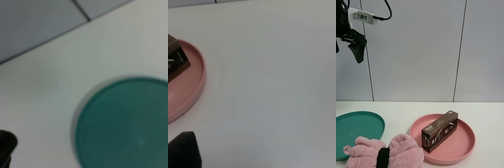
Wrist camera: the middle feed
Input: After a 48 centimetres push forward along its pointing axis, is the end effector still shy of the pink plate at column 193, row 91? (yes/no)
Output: no
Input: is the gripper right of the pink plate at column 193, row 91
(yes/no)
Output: yes
